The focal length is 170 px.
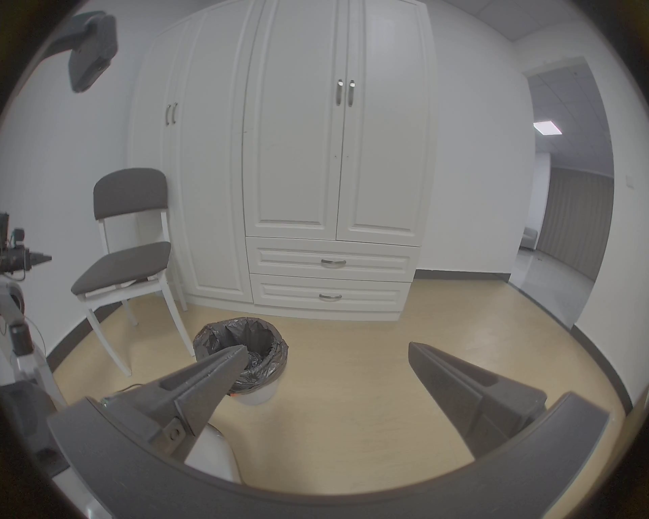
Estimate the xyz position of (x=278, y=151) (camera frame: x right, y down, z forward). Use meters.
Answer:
(-0.177, -0.420, 0.602)

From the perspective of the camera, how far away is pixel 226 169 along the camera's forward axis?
623 millimetres

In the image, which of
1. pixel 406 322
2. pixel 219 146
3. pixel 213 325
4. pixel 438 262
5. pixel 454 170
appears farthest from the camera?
pixel 438 262

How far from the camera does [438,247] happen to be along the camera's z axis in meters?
1.324

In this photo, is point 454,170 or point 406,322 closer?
point 406,322

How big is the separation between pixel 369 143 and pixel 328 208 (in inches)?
12.06

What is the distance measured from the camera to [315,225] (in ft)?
2.359

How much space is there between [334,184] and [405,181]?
29.4 centimetres

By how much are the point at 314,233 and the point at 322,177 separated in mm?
232

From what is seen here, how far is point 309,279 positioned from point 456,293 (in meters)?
1.234

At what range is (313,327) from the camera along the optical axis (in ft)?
2.834

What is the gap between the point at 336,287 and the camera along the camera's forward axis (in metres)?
0.829

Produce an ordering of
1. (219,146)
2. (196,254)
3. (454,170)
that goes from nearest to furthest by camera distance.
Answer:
(219,146), (196,254), (454,170)

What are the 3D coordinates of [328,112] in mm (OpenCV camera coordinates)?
(17, -556, 542)

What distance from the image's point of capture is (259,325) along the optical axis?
21.33 inches

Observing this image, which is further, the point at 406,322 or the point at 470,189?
the point at 470,189

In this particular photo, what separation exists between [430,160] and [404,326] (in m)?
0.834

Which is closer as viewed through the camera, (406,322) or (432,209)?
(406,322)

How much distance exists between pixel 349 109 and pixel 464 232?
1379 mm

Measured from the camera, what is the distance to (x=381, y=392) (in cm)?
54.4

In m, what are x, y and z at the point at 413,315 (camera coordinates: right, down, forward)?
(0.548, 0.341, 0.979)

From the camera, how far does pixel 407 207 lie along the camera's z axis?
2.233 ft

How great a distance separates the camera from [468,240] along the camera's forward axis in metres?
1.290
